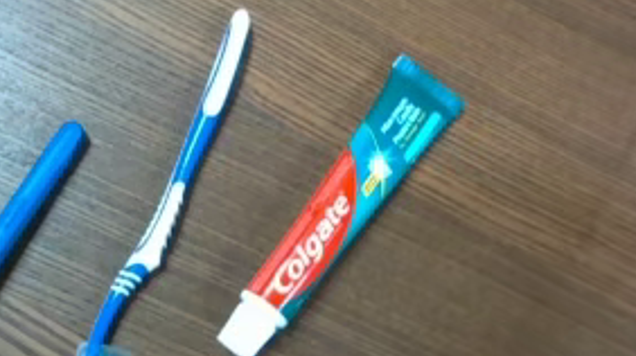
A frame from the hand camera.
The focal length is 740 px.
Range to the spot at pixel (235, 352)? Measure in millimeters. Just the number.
281
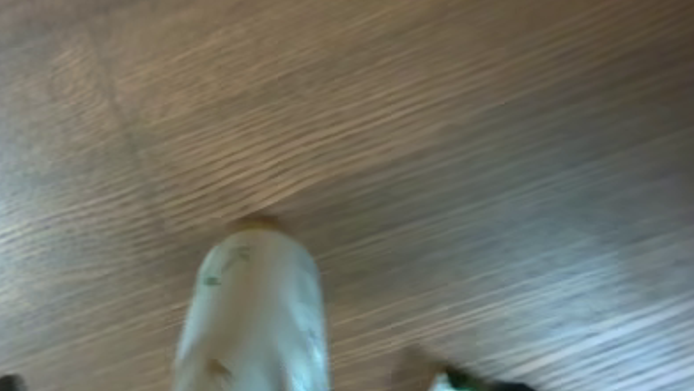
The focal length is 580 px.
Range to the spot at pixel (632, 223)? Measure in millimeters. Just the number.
284
